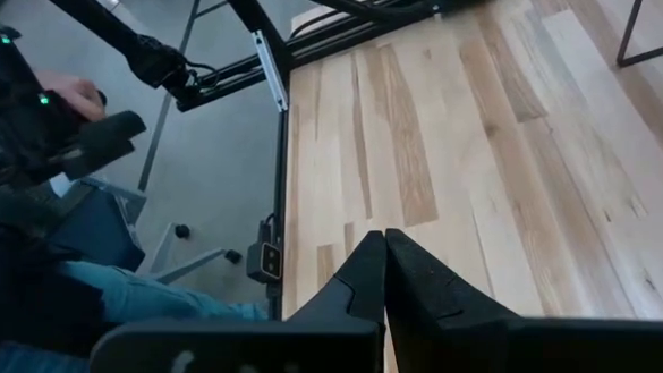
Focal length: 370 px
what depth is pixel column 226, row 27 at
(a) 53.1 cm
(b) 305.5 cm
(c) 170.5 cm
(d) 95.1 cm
b

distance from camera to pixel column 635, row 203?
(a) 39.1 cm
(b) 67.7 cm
a

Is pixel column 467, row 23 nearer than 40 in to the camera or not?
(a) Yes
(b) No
a

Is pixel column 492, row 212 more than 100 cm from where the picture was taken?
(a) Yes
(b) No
b

